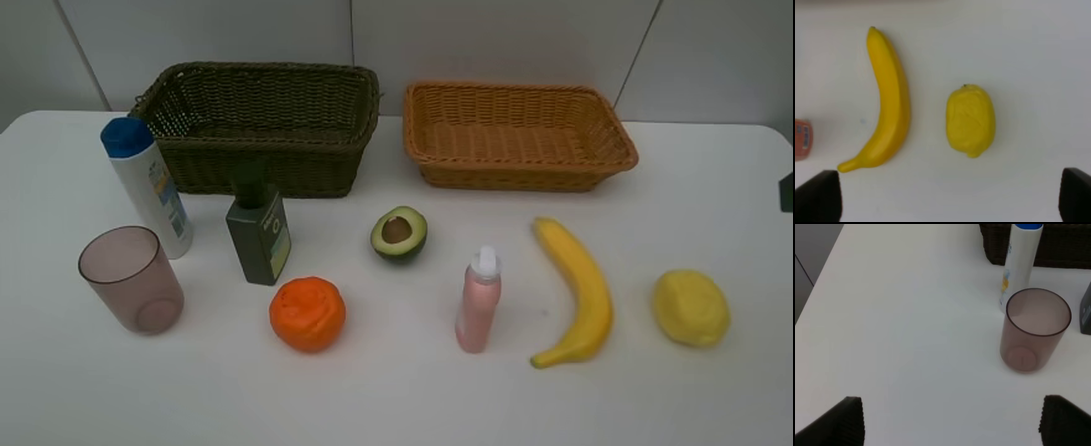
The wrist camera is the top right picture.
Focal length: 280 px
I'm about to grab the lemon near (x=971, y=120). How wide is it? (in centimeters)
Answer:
Maybe 5.6 cm.
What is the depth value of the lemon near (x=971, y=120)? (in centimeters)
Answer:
The depth is 30.7 cm.
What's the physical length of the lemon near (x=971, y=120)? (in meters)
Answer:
Maybe 0.087 m.
